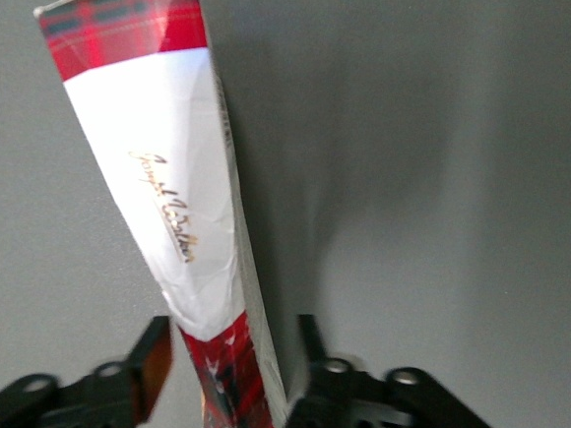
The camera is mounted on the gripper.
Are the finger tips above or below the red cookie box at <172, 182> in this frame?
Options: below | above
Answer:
below
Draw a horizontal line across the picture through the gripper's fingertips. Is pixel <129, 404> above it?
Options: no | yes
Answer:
no
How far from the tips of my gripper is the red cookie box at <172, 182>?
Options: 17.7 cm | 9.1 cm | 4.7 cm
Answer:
9.1 cm
